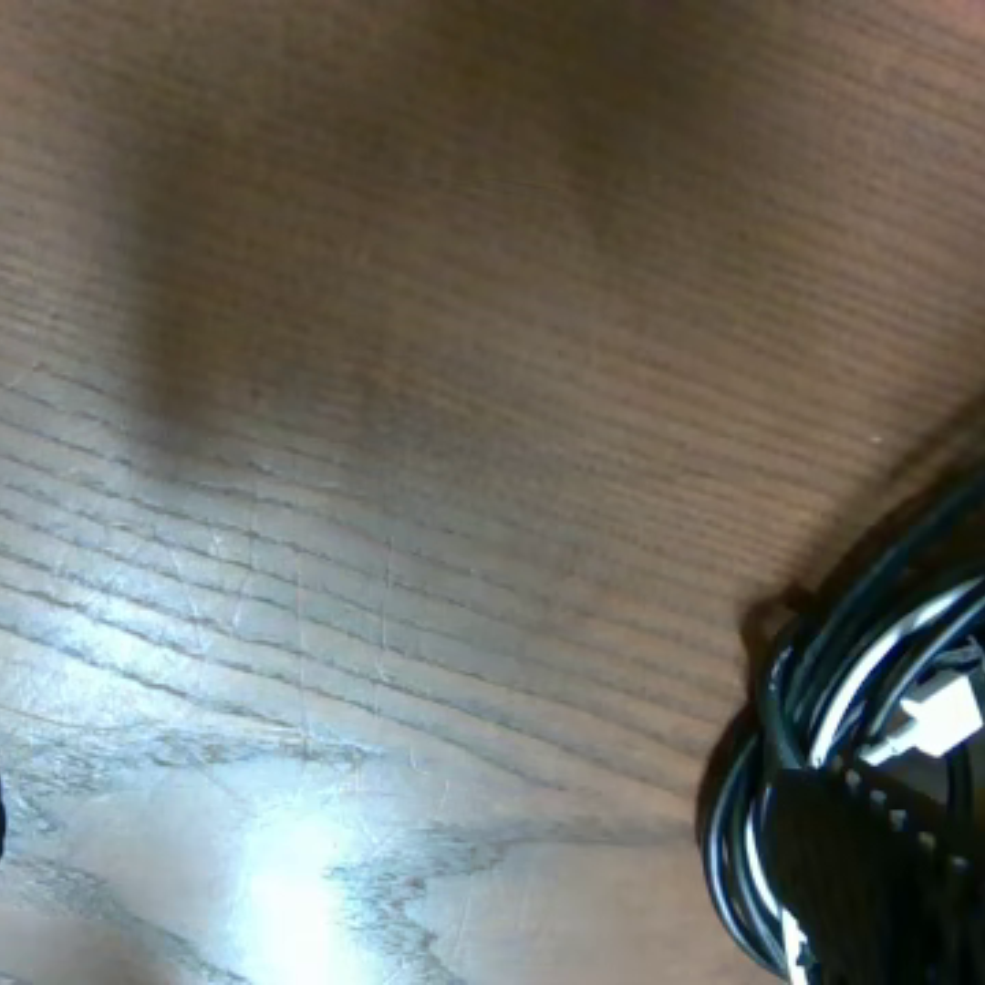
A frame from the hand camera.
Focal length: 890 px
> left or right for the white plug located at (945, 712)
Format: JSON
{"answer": "right"}
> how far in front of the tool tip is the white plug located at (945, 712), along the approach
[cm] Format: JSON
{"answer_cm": 7.9}
